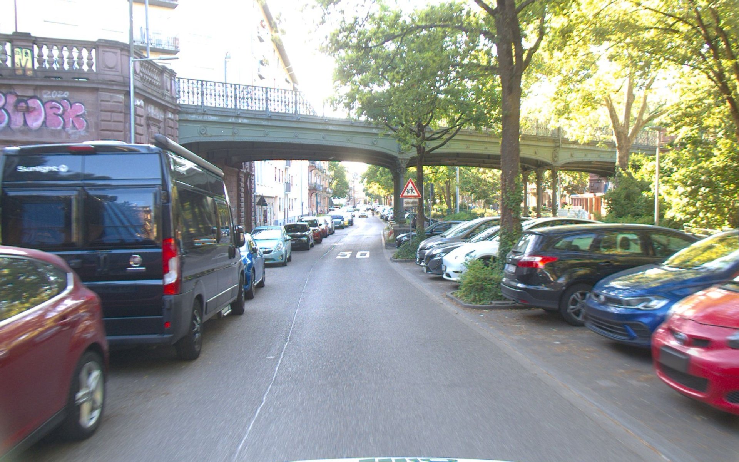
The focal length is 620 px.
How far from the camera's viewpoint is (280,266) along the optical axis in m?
23.7

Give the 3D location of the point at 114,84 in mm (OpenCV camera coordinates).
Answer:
(-9215, -4809, 21986)

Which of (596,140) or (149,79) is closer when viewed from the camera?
(149,79)

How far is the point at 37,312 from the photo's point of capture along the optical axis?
4.07 meters

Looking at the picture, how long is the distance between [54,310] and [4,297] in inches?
18.4

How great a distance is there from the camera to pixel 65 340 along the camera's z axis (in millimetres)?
4303

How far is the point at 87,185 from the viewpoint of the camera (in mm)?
6746

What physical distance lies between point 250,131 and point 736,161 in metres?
20.2

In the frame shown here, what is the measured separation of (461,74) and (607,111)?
2691 centimetres

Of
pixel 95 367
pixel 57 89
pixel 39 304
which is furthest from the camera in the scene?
pixel 57 89

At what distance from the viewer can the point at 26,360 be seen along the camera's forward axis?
372 centimetres

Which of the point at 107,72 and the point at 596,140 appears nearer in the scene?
the point at 107,72

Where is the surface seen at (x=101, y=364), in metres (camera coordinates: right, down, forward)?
(-2.20, 1.05, 4.97)

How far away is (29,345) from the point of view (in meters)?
3.85

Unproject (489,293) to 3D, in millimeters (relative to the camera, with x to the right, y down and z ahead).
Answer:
(2172, 1210, 11829)

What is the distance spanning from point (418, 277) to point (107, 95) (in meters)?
13.0

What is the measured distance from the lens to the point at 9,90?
2043 centimetres

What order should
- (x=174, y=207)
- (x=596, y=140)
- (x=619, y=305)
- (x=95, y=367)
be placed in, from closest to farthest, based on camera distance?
(x=95, y=367), (x=174, y=207), (x=619, y=305), (x=596, y=140)

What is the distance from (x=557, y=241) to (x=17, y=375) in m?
7.86

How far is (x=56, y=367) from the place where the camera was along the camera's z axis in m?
4.17

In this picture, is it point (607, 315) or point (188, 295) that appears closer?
point (188, 295)

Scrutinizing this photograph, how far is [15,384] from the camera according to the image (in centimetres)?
361

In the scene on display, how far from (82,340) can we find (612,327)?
19.1 feet
